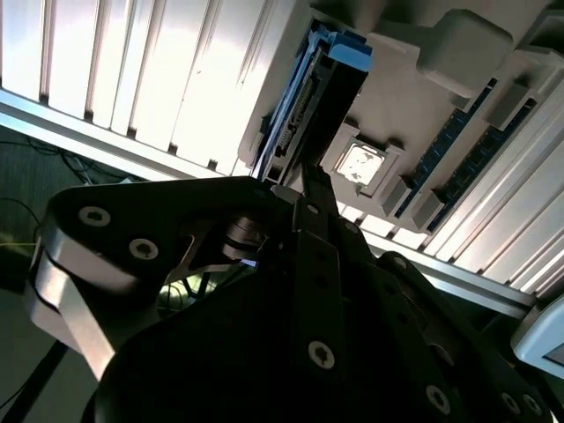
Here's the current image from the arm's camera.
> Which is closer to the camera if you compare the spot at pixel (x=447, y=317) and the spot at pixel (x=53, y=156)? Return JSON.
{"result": "spot at pixel (x=447, y=317)"}
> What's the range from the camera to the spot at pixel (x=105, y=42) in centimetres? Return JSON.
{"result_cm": 28.5}
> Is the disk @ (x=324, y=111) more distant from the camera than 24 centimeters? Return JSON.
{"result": false}
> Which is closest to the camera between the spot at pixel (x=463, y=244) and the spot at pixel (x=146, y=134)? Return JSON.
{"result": "spot at pixel (x=146, y=134)"}
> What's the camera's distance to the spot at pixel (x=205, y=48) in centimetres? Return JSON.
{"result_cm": 28.5}
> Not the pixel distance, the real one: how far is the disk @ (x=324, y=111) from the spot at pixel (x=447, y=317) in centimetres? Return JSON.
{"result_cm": 9.5}
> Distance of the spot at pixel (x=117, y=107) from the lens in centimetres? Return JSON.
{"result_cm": 31.2}
